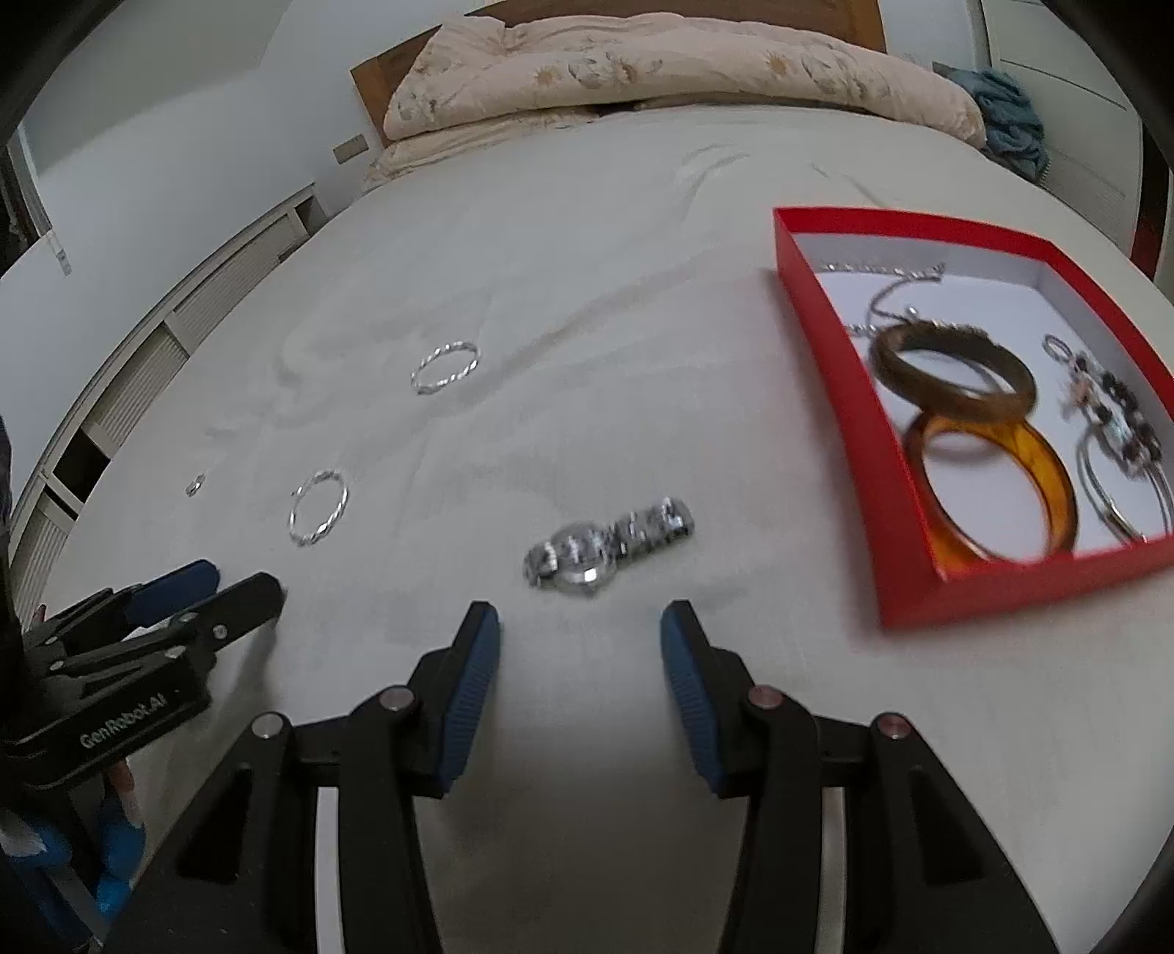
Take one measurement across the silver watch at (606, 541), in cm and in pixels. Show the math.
Actual span ~ 5.1 cm
Endpoints: (534, 585), (678, 500)
Apparent span = sqrt((678 - 534)**2 + (585 - 500)**2) = 167 px
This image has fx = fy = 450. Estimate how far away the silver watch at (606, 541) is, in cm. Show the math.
Distance = focal length * actual span / apparent span = 450 * 5.1 / 167 = 13.7 cm
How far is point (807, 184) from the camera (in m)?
0.298
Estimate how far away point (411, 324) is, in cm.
27.0
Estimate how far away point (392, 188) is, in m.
0.866
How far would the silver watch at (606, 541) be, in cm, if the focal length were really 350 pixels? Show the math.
Distance = focal length * actual span / apparent span = 350 * 5.1 / 167 = 10.7 cm
